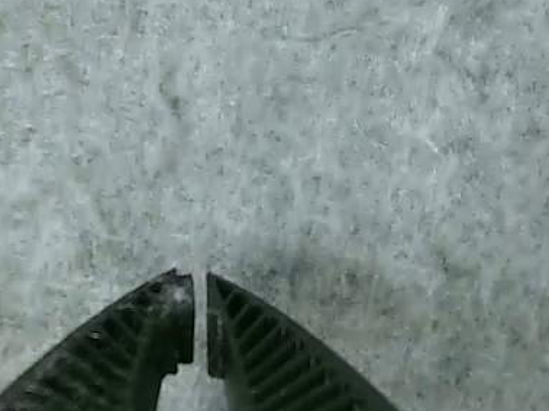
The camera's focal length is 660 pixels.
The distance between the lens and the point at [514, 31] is one hundred fifty-six millimetres.
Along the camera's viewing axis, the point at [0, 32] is one hundred forty-four millimetres out.
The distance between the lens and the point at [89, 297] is one hundred thirty-nine millimetres.
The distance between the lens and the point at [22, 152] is one hundred forty-two millimetres.
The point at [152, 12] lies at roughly one hundred fifty millimetres from the camera.
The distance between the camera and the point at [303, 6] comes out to one hundred fifty-four millimetres.
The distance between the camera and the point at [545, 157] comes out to one hundred fifty-six millimetres.
